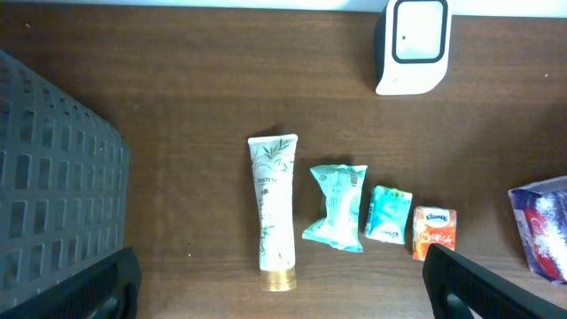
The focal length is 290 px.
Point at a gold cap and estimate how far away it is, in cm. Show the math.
Location: (278, 280)
Endpoints: (261, 281), (295, 279)
Apparent size = sqrt((295 - 261)^2 + (281 - 279)^2) = 34 px
Physical size ≈ 4.5 cm
Distance from the camera = focal length * physical size / apparent size = 290 * 4.5 / 34 = 38.4 cm
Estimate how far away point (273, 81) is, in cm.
45.7
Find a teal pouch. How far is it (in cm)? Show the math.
Location: (333, 230)
Endpoints: (332, 246), (336, 165)
Apparent size = sqrt((336 - 332)^2 + (246 - 165)^2) = 81 px
Physical size ≈ 11.2 cm
Distance from the camera = focal length * physical size / apparent size = 290 * 11.2 / 81 = 40.1 cm
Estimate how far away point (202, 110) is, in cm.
44.9
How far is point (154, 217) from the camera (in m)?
0.43
